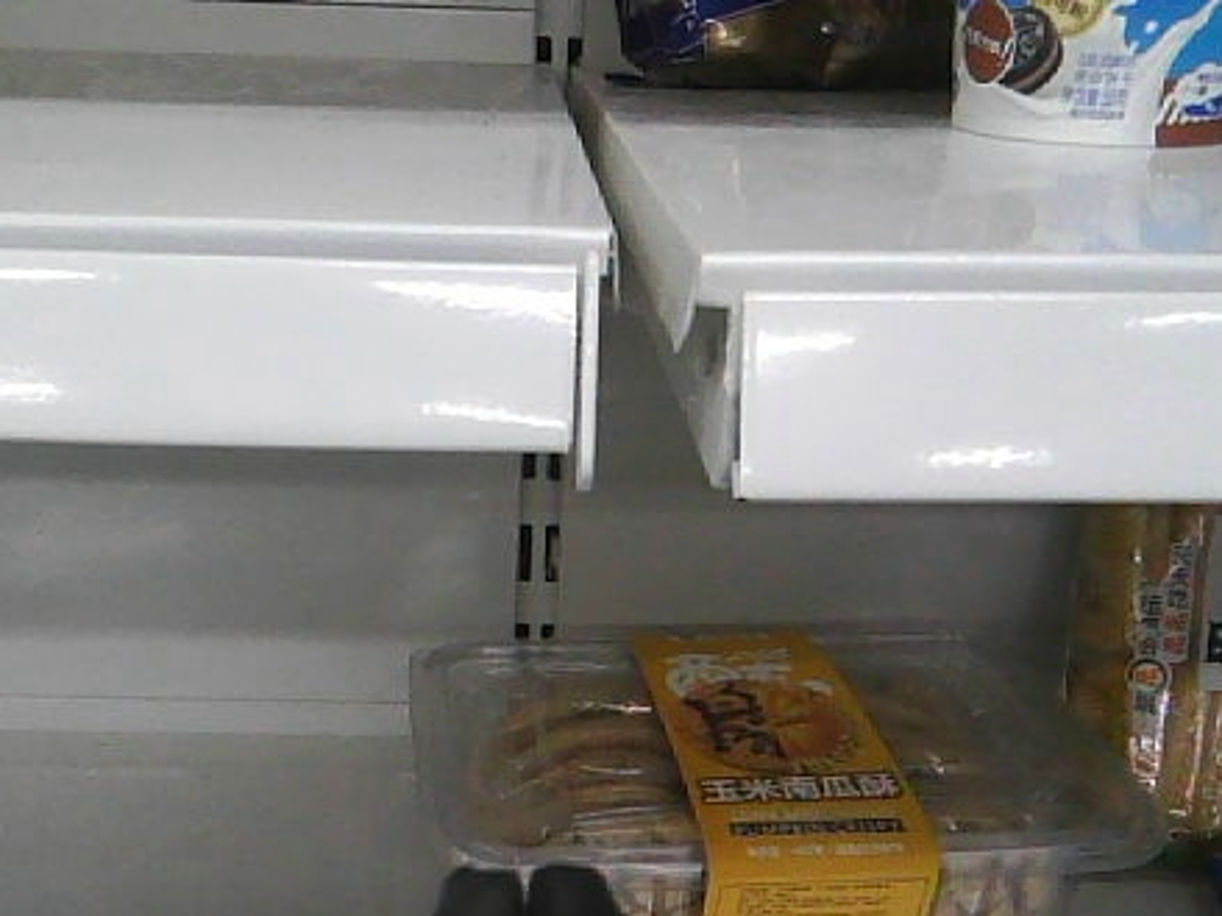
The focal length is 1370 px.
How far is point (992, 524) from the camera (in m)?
0.601
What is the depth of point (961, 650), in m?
0.546
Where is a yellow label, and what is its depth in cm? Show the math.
Position in the image: (816, 836)
Opposite edges: (706, 839), (921, 806)
Size in the image = √((921 - 706)² + (839 - 806)²) = 218 px
Actual size ≈ 7.1 cm
Distance = focal length · actual size / size in the image = 1370 · 7.1 / 218 = 44.6 cm
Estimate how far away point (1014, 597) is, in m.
0.612
